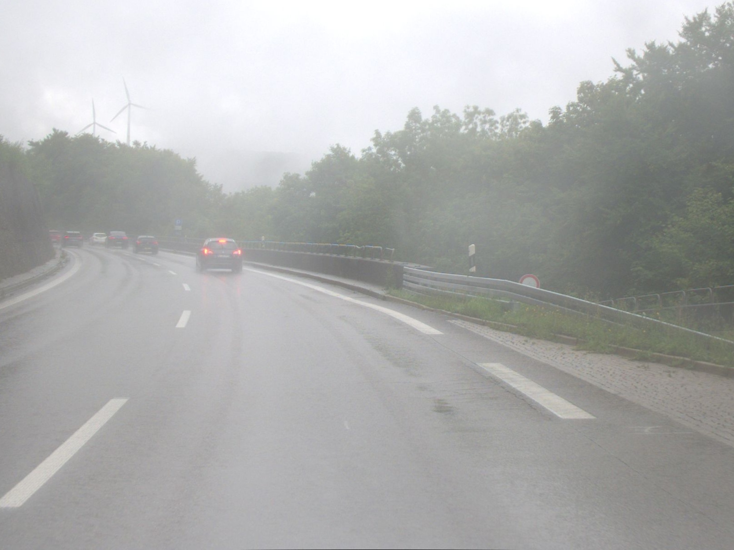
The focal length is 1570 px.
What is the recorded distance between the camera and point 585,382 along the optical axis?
16.7m

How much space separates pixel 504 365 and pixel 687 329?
246 cm

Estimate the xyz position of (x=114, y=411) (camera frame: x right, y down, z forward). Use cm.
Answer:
(-219, 118, 1366)

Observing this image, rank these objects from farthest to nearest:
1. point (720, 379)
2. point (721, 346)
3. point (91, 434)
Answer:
point (721, 346)
point (720, 379)
point (91, 434)

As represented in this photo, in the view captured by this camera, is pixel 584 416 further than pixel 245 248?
No

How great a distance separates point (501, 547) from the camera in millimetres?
7840

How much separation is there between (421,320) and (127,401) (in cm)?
1478

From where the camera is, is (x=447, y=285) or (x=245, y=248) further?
(x=245, y=248)

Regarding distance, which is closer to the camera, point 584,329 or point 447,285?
point 584,329

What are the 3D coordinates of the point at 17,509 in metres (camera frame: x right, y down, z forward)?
(-1.98, 1.32, 8.91)

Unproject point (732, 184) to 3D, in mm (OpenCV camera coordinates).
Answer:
(3777, -928, 16225)

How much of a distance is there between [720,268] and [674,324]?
3996 millimetres

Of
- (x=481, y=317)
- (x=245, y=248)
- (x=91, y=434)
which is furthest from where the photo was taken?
(x=245, y=248)

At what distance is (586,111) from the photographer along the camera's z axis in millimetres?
69782

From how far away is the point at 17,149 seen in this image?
2226 inches

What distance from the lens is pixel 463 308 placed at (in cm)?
3099

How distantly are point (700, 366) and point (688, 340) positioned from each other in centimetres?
96

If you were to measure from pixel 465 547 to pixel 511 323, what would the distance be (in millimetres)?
18947

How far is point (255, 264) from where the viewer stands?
66031mm

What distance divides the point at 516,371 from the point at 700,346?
2.54 metres

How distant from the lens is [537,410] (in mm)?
14033

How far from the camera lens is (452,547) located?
785 centimetres

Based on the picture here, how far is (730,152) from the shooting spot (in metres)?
16.1
